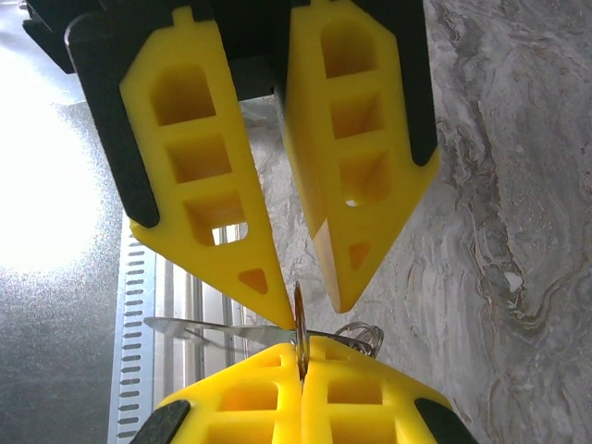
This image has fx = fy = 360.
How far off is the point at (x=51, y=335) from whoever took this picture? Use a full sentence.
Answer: The camera sees the point at (x=51, y=335) at a depth of 35.9 centimeters.
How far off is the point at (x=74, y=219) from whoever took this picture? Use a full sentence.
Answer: The camera sees the point at (x=74, y=219) at a depth of 41.1 centimeters.
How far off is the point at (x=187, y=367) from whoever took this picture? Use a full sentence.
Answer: The camera sees the point at (x=187, y=367) at a depth of 34.9 centimeters.
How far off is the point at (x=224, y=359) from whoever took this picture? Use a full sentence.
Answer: The camera sees the point at (x=224, y=359) at a depth of 35.3 centimeters.
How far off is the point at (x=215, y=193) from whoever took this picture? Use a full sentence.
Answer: The camera sees the point at (x=215, y=193) at a depth of 7.2 centimeters.
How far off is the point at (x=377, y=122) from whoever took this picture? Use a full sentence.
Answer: The camera sees the point at (x=377, y=122) at a depth of 7.5 centimeters.
